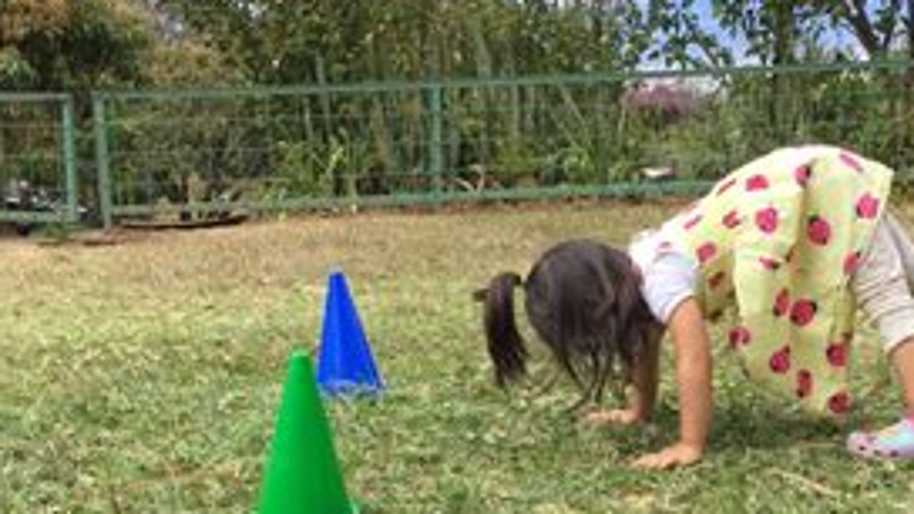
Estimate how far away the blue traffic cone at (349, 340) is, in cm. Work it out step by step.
Endpoints: (330, 272), (368, 394)
Actual span ≈ 35.3 cm
Span in pixels = √((368 - 330)² + (394 - 272)²) = 128 px
Focal length ≈ 1260 px
Depth = focal length · actual span / span in pixels = 1260 · 35.3 / 128 = 347.5 cm
